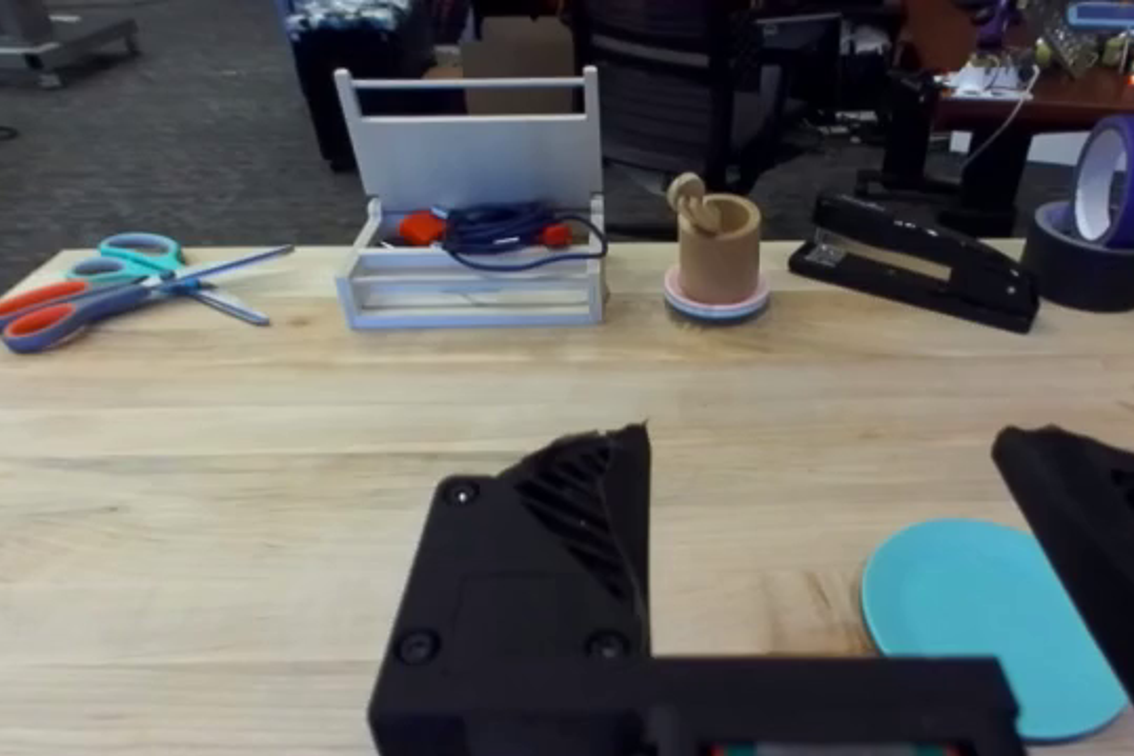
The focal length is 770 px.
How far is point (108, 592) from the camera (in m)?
0.366
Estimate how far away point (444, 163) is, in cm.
57.8
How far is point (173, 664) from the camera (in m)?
0.334
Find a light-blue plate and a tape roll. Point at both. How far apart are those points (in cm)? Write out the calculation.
Light-blue plate: at (962, 590), depth ≈ 35.8 cm
Tape roll: at (1130, 137), depth ≈ 51.6 cm
Offset across the image ≈ 31.7 cm
Depth offset = 51.6 - 35.8 = 15.8 cm
Total distance = sqrt(offset across the image^2 + depth offset^2) = sqrt(31.7^2 + 15.8^2) = 35.4 cm
